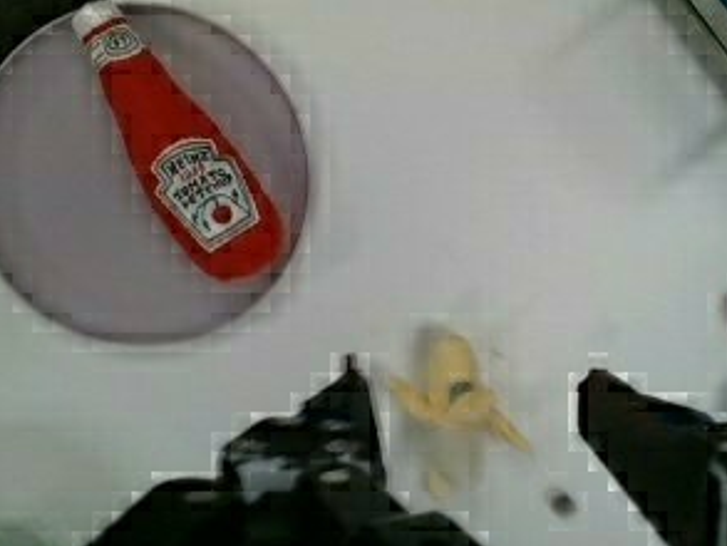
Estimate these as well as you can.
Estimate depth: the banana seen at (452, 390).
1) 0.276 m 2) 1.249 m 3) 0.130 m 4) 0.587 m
4)
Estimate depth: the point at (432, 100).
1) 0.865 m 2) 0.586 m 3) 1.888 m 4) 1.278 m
2)
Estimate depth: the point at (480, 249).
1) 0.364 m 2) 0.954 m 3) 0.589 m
3)
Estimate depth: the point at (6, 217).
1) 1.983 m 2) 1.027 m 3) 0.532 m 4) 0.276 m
3)
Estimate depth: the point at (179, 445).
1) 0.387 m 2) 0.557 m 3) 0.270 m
2)
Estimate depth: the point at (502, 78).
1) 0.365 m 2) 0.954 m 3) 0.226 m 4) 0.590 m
4)
